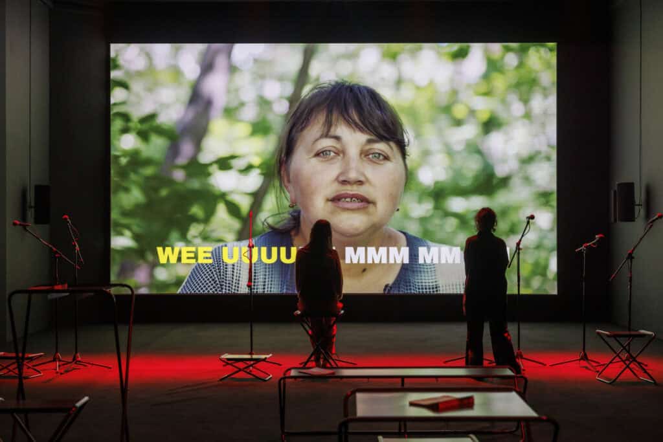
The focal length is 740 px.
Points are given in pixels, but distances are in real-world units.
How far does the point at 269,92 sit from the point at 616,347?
5.72 m

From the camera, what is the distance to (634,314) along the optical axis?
985 centimetres

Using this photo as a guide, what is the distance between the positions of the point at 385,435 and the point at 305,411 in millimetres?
978

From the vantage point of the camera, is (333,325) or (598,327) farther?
(598,327)

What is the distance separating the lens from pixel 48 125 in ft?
34.3

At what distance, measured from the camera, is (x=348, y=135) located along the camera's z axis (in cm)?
1034

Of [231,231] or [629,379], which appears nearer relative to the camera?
[629,379]

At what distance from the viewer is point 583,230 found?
1076 centimetres

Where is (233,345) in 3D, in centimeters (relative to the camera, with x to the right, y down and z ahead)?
(-114, 144, 861)

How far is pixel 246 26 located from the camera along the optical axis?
10.8 metres

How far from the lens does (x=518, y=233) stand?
10555 millimetres

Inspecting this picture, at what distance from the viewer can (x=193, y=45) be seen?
1073 centimetres

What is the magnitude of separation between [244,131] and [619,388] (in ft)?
20.8

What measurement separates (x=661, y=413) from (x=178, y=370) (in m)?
4.18

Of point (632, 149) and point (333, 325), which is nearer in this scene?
point (333, 325)

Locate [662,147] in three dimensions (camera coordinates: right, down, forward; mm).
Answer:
(4036, -893, 9055)

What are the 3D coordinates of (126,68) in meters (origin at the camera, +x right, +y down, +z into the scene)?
(-2.95, -2.19, 10.68)

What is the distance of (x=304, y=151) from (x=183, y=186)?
1.81 meters

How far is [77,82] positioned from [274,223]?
11.4 ft

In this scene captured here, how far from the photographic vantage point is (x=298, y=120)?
1056 centimetres

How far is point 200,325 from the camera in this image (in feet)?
34.3
